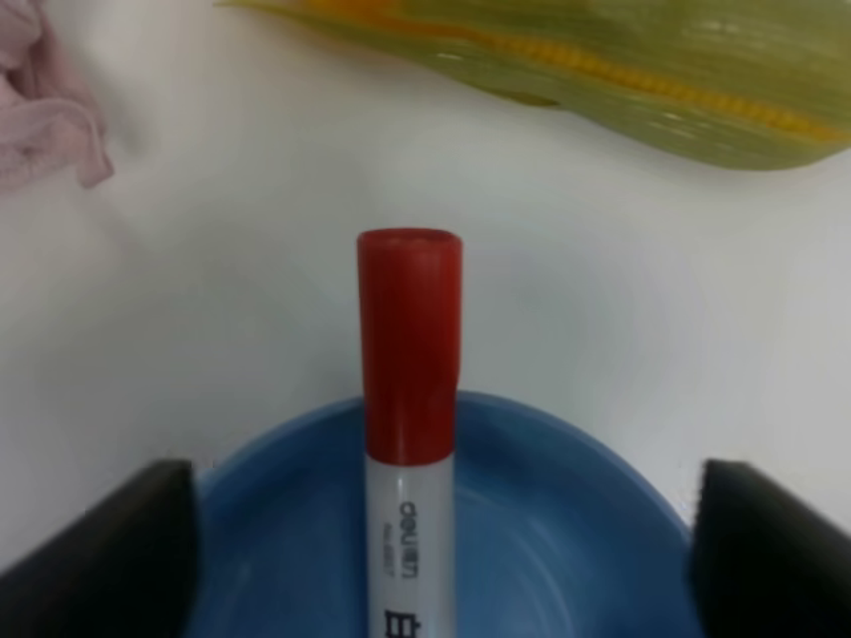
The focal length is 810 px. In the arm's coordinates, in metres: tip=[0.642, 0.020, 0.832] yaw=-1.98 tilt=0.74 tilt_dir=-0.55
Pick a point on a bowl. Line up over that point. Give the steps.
Bowl: pixel (575, 550)
Where the gripper would land: (382, 554)
Error right in the image ≈ 0.043 m
Error up in the image ≈ 0.000 m
Image right, in the arm's axes = (cos(yaw), sin(yaw)) = (cos(-1.98), sin(-1.98)) = (-0.398, -0.917)
Image up, in the arm's axes = (-sin(yaw), cos(yaw)) = (0.917, -0.398)
Move = error right * image right + error up * image up = 0.043 * (-0.398, -0.917) + 0.000 * (0.917, -0.398) = (-0.017, -0.039) m
New position = tip + move = (0.642, 0.020) + (-0.017, -0.039) = (0.625, -0.019) m
Length of the move = sqrt((-0.017)^2 + (-0.039)^2) = 0.043 m
Lined up before moving (within 0.02 m)? 0.043 >= 0.02, so no
